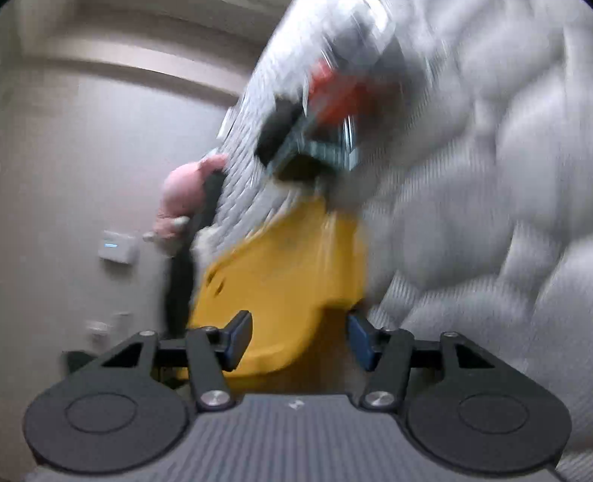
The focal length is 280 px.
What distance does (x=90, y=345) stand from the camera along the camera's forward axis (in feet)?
3.11

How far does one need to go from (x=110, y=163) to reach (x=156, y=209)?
1.272 ft

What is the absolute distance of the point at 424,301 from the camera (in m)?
0.12

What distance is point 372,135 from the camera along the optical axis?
20.1 centimetres

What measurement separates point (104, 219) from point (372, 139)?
4.436ft

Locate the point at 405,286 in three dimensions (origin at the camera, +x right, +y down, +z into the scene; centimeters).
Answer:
(5.6, 2.3, 13.4)

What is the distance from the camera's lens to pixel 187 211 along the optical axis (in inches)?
40.80

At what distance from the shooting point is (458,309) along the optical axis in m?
0.10

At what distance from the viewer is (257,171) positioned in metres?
0.52

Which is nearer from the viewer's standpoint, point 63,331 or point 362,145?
point 362,145

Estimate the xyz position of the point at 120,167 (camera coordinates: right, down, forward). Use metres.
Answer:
(-0.921, -0.390, 1.219)

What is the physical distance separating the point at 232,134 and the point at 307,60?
0.82 meters

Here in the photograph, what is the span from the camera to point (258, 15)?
154.3 centimetres

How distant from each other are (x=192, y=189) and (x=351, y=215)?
3.126 ft

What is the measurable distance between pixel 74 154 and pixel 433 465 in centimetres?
170.4

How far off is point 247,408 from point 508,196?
0.12 metres

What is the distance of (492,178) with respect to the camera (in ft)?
0.33

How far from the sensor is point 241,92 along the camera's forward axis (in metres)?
1.62

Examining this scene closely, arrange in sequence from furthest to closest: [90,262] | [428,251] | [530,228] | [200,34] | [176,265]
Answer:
[200,34] > [90,262] > [176,265] > [428,251] > [530,228]

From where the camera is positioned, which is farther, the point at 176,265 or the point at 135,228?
the point at 135,228

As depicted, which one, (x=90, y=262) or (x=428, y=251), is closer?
(x=428, y=251)

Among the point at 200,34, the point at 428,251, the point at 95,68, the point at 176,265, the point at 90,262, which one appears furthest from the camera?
the point at 200,34

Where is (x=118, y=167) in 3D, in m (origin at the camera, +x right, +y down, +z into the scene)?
(-0.927, -0.394, 1.216)
